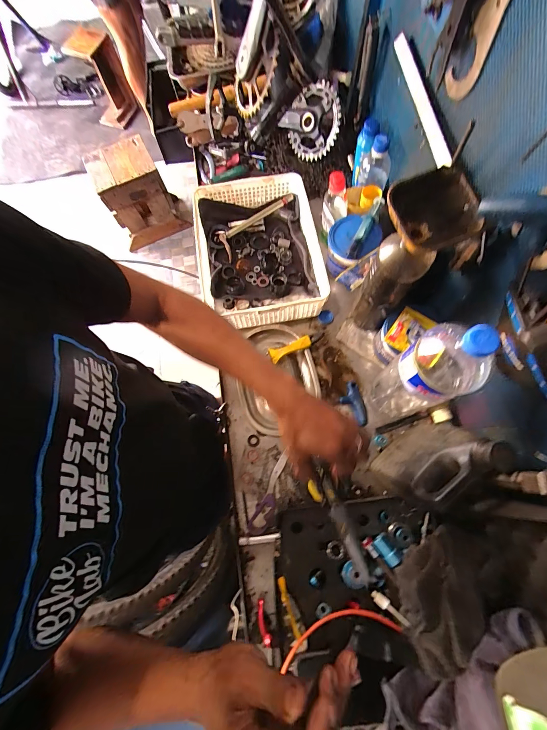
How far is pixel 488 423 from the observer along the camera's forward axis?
1.511ft

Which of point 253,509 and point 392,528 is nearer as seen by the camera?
point 392,528

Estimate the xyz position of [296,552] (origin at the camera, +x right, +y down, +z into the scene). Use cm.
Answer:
(3.6, 29.8, 46.8)

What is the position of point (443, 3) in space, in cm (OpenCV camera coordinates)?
(22.0, -46.9, 38.1)

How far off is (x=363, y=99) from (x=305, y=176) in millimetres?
190

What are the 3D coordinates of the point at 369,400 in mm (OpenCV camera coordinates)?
(195, 72, 596)

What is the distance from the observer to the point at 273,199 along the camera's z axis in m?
0.70

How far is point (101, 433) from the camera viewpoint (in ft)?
0.85

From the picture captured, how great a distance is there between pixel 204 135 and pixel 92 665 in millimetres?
1013

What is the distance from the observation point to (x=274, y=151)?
700 millimetres

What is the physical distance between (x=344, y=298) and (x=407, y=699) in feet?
2.10

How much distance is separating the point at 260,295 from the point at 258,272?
0.197ft

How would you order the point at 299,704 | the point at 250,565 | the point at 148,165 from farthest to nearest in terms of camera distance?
1. the point at 148,165
2. the point at 250,565
3. the point at 299,704

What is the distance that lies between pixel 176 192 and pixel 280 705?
2.23 metres

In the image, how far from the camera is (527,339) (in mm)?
308

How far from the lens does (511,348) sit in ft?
1.14

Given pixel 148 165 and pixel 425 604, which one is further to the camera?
pixel 148 165

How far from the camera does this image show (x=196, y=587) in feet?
2.73

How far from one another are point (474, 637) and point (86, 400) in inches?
19.39

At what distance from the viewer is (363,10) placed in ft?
2.04

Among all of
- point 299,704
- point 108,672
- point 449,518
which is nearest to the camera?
point 299,704

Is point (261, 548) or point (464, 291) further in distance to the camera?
point (261, 548)

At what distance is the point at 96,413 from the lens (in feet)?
0.83
